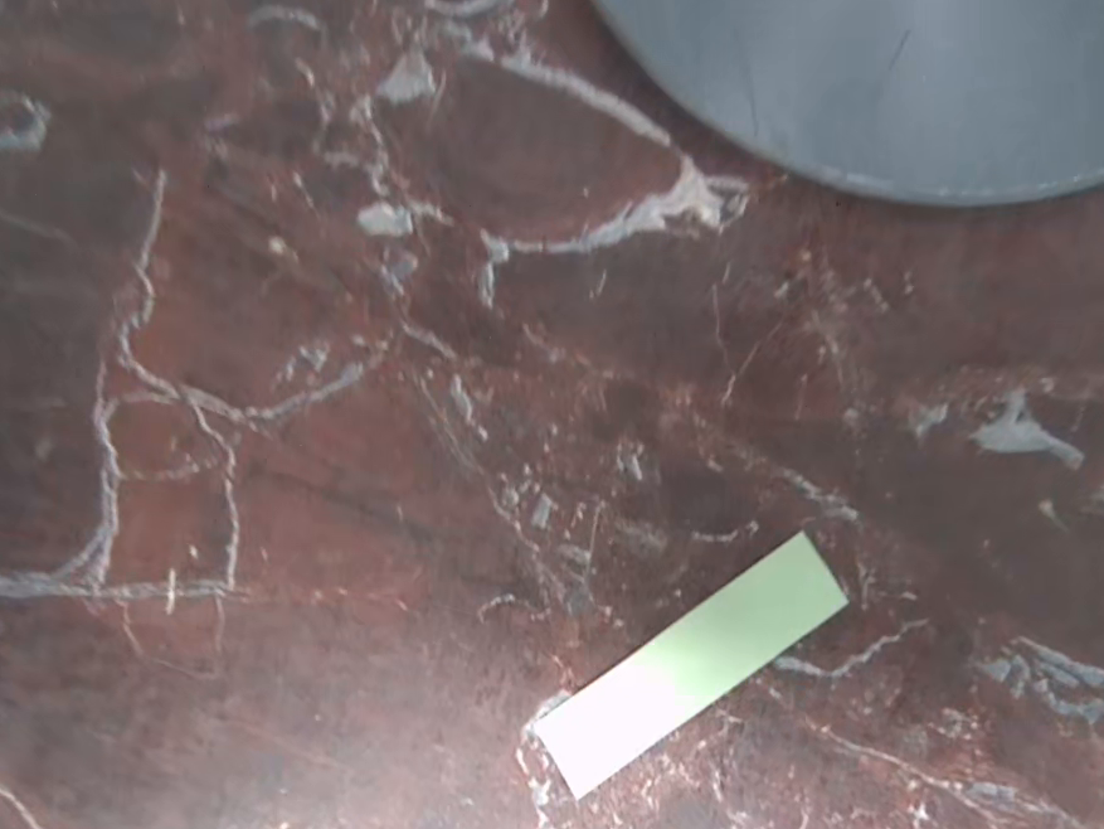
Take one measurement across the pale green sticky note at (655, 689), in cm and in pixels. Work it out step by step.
Actual size: about 7.6 cm
Edge pixels: (556, 761), (827, 566)
Apparent size = sqrt((827 - 556)^2 + (761 - 566)^2) = 334 px
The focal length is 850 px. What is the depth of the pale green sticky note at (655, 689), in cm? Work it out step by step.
Depth = focal length * actual size / apparent size = 850 * 7.6 / 334 = 19.3 cm
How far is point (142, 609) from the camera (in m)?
0.202
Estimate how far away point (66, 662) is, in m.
0.202
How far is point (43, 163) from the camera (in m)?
0.204
